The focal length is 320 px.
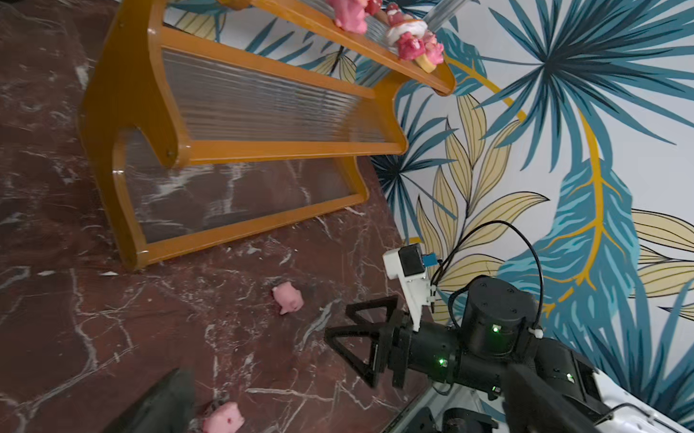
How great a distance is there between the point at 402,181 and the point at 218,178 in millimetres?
533

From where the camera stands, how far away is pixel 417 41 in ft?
1.26

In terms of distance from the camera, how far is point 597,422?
0.34 metres

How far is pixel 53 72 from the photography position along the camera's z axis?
37.8cm

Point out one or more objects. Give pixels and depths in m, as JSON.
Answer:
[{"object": "shelves", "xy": [127, 76], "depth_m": 0.291}]

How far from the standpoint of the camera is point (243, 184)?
52.5 cm

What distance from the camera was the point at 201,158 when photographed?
0.29m

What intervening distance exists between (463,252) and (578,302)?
24.1cm

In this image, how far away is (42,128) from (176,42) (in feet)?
0.58

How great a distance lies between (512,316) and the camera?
1.067 ft

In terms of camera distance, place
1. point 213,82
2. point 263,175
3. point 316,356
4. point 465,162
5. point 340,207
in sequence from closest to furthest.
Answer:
point 213,82 → point 316,356 → point 263,175 → point 340,207 → point 465,162

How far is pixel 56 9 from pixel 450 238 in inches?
32.23

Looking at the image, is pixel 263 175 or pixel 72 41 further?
pixel 263 175

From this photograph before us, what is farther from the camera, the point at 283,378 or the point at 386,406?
the point at 386,406

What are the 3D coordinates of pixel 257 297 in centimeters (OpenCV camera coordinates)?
(-12.7, 10.7, 46.5)

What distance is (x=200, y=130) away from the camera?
12.01 inches

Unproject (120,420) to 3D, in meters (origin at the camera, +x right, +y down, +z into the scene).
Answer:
(-0.051, 0.043, 0.075)

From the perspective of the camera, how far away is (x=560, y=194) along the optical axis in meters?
0.67
